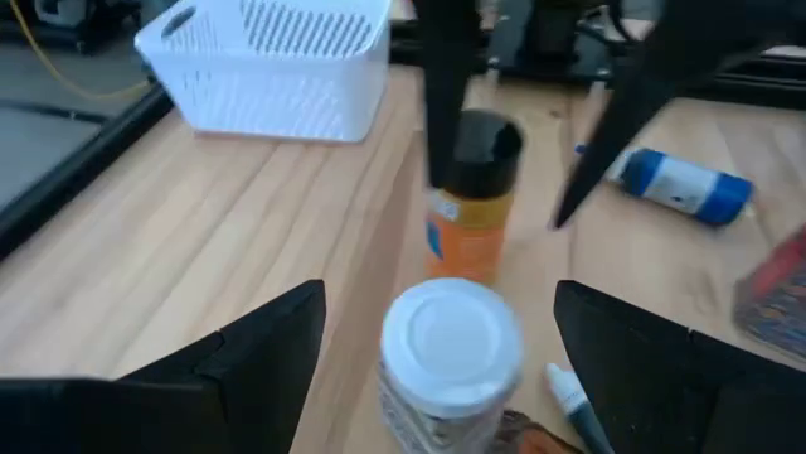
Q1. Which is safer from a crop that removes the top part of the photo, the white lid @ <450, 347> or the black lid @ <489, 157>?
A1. the white lid

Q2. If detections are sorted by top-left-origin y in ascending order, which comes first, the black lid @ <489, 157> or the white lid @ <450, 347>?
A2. the black lid

